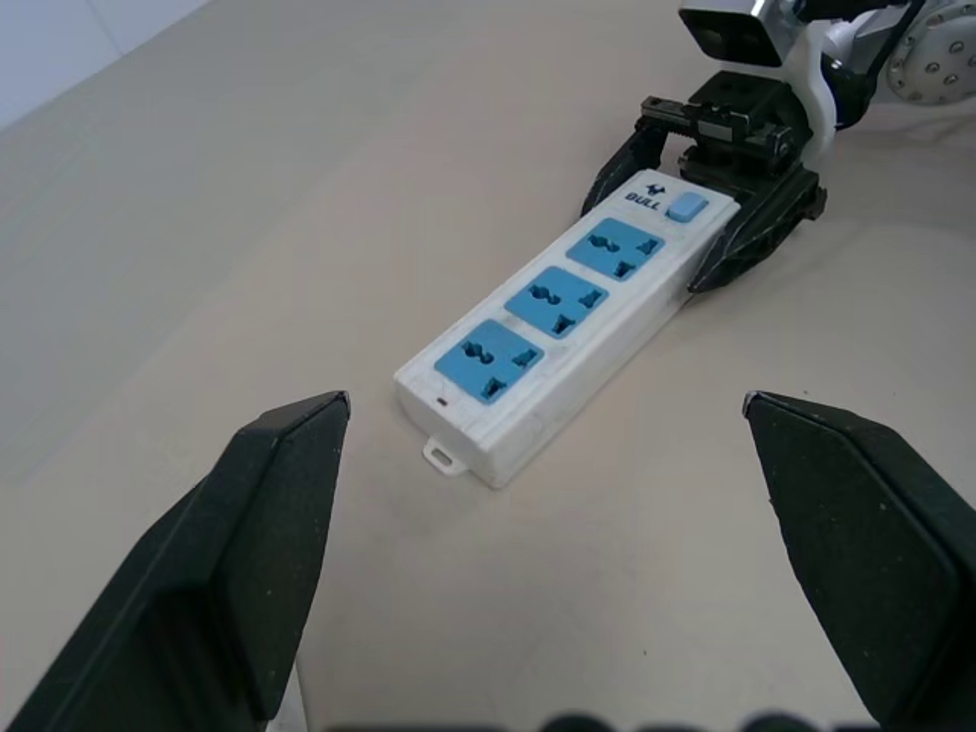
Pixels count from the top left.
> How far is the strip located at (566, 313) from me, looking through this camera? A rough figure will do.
Around 26 centimetres.
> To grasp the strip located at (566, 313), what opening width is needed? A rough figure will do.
Maybe 6 centimetres.
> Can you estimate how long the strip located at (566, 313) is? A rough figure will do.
around 18 centimetres
